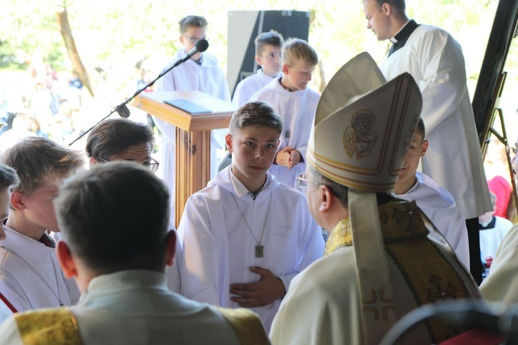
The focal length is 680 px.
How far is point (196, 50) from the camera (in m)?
4.320
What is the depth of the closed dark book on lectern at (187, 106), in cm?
414.5
